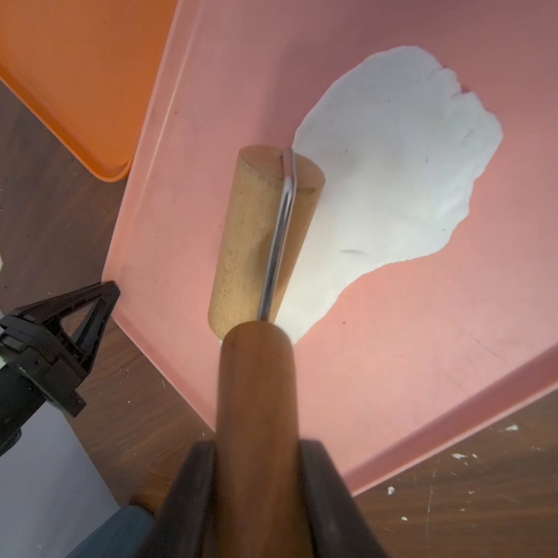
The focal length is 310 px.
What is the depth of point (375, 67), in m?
0.16
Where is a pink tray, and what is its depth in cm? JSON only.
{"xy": [456, 334], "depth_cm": 17.5}
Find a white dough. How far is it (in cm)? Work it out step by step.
Position in the image: (401, 138)
Edges: (299, 127), (420, 256)
Size in pixels = sqrt((420 - 299)^2 + (256 - 127)^2) = 177 px
Real size: about 9.6 cm
Distance = focal length * real size / size in pixels = 310 * 9.6 / 177 = 16.8 cm
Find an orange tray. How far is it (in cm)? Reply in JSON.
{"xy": [72, 53], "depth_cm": 26.5}
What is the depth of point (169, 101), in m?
0.23
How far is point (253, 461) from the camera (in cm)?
7.0
